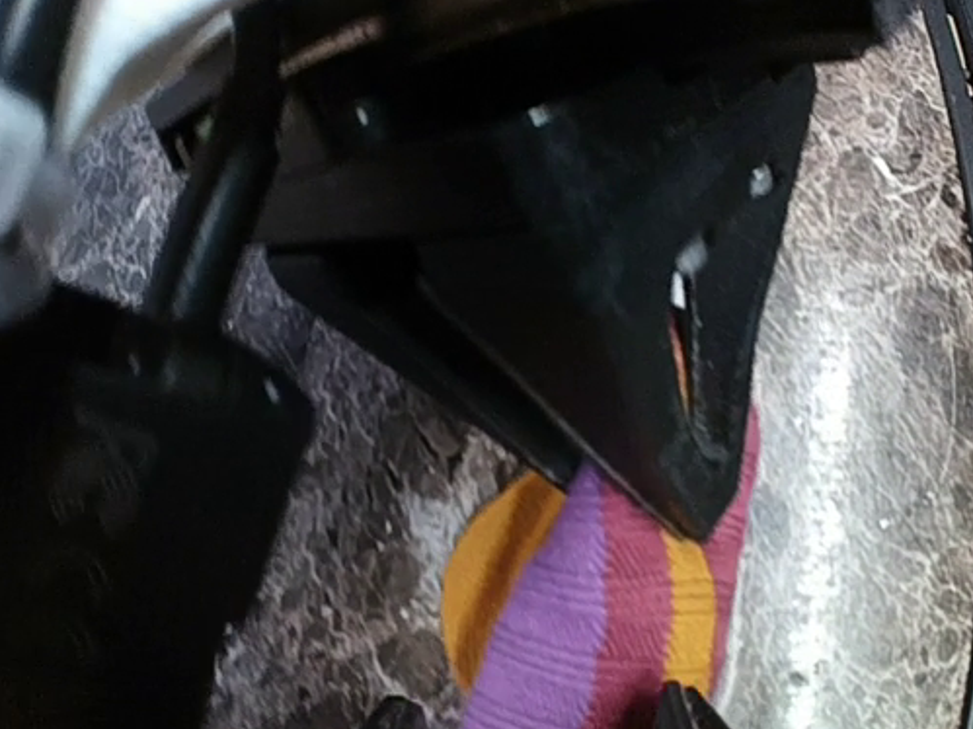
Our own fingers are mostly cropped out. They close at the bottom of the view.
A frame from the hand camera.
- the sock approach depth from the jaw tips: 1.7 centimetres.
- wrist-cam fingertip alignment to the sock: 0.6 centimetres right, then 0.7 centimetres up.
